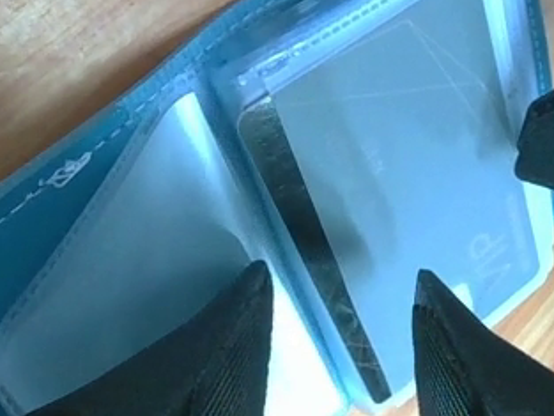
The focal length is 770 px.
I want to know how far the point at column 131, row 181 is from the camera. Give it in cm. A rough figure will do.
13 centimeters
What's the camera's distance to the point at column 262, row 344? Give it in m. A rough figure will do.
0.13 meters
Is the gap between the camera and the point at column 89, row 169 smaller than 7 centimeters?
No
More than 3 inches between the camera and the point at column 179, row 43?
Yes
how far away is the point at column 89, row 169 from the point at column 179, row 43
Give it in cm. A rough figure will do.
3 centimeters
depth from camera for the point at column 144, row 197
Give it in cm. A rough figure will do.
13 centimeters
